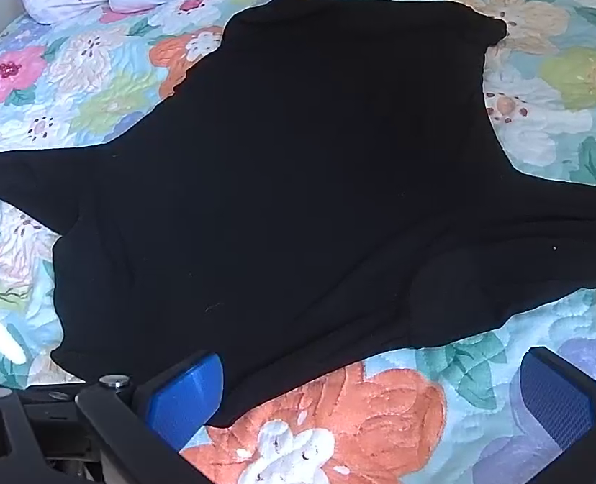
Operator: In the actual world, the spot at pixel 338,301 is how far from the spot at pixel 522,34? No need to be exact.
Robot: approx. 393 mm
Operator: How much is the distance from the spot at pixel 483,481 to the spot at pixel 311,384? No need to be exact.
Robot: approx. 119 mm
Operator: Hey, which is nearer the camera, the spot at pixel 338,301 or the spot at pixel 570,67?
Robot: the spot at pixel 338,301
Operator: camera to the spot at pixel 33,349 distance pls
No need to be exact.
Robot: approx. 390 mm
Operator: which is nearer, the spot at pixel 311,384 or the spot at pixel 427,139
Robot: the spot at pixel 311,384
